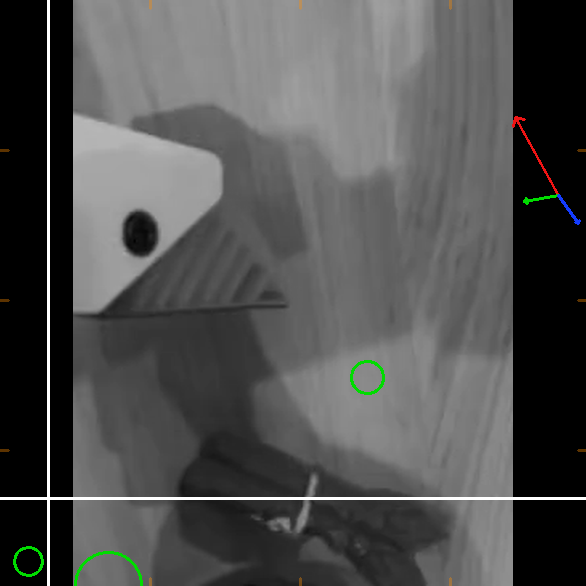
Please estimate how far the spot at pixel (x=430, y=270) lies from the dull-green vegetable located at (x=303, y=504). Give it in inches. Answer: 4.0 inches
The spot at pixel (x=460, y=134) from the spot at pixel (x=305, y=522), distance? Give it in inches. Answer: 6.0 inches
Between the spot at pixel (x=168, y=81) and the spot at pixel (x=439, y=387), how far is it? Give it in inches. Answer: 5.8 inches
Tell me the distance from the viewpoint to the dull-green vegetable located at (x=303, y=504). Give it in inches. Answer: 8.8 inches
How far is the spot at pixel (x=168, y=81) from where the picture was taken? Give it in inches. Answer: 7.7 inches
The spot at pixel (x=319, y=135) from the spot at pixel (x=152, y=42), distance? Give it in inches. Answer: 2.5 inches
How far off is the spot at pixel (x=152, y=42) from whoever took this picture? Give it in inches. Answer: 7.5 inches
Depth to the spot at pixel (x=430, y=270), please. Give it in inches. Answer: 8.2 inches
